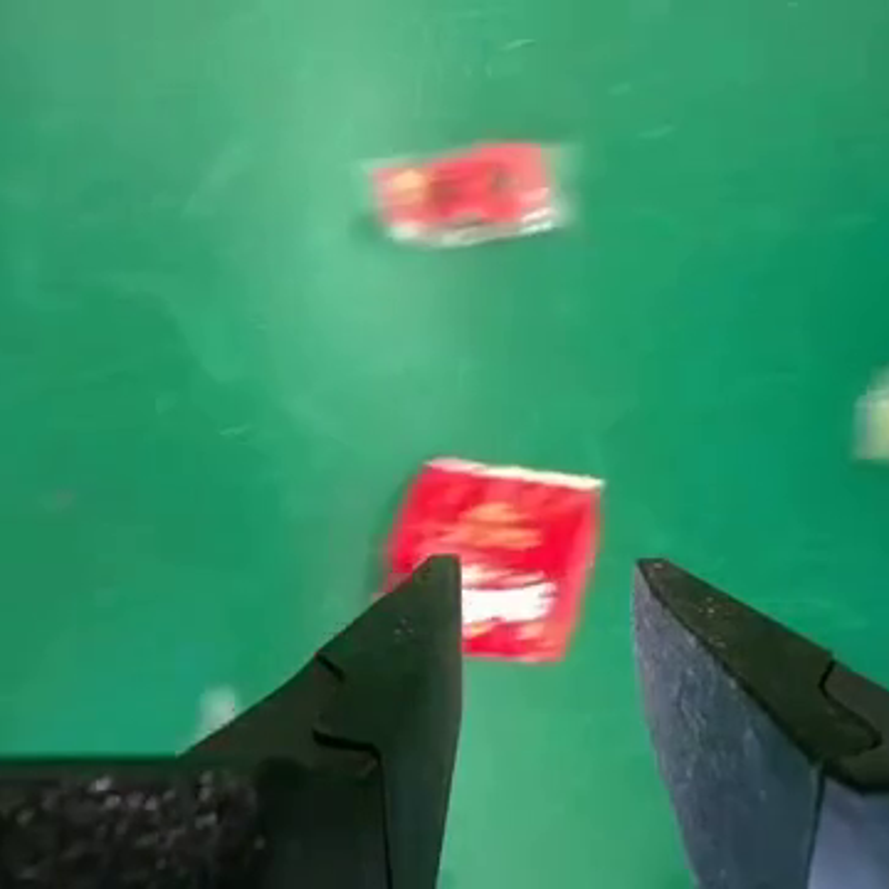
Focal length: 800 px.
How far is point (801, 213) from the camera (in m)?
0.311
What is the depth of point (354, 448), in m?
0.276
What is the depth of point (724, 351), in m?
0.313
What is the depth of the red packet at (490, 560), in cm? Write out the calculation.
Physical size ≈ 7.2 cm
Edge pixels: (477, 655), (503, 467)
Size in the image = sqrt((503 - 477)^2 + (655 - 467)^2) = 190 px
Depth = focal length * physical size / size in the image = 800 * 7.2 / 190 = 30.3 cm
